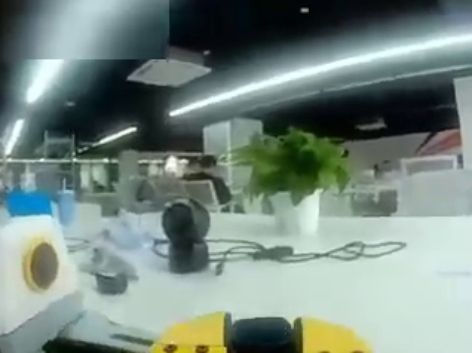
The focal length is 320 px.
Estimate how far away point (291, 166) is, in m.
0.862
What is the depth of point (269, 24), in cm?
312.8
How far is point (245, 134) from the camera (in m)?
4.626
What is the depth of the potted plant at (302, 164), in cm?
91.0
